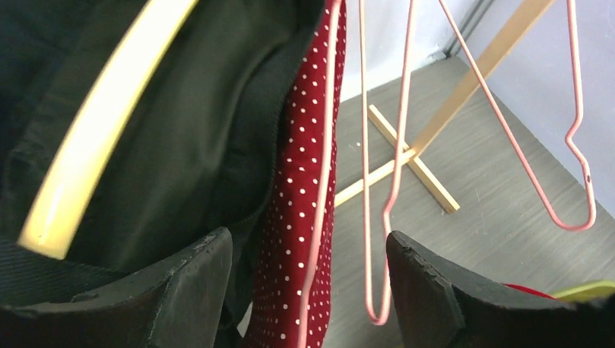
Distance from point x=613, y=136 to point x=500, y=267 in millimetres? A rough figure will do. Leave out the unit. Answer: 359
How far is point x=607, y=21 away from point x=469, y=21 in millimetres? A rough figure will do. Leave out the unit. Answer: 265
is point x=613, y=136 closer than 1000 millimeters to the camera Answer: yes
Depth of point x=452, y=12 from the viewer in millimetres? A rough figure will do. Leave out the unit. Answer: 731
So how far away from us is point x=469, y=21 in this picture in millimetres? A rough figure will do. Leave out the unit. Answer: 777
